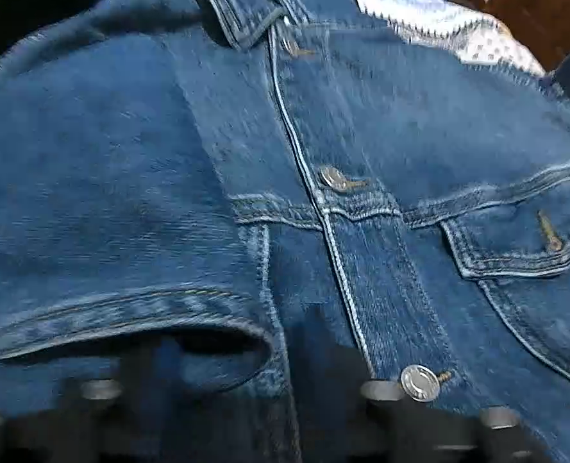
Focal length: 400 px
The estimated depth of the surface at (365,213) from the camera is 7.1 inches.
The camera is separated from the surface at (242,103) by 7.9 inches.
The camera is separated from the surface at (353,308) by 5.8 inches.
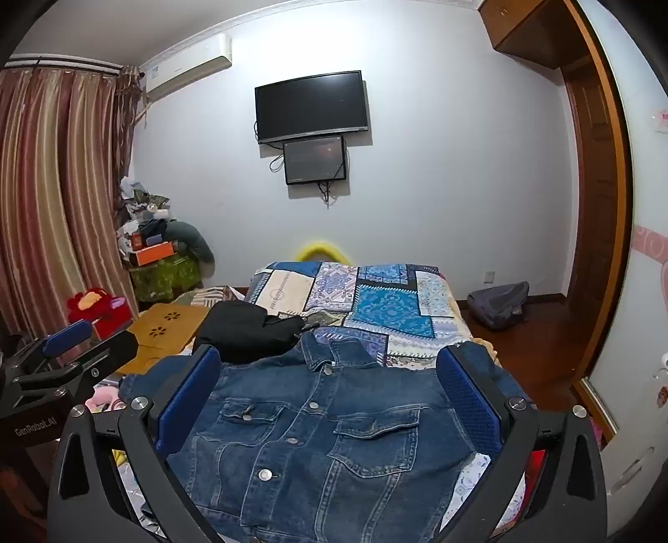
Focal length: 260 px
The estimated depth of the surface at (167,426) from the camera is 2.7 inches.
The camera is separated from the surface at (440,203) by 60.6 inches.
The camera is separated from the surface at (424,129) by 54.6 inches.
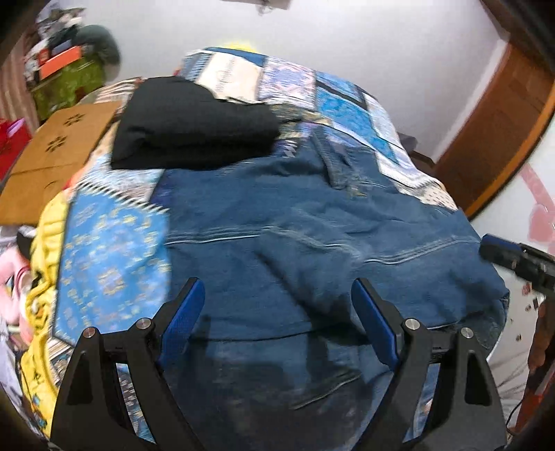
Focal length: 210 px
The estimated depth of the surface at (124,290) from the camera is 7.0 inches.
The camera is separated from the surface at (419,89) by 47.7 inches.
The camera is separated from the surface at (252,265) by 7.8 inches.
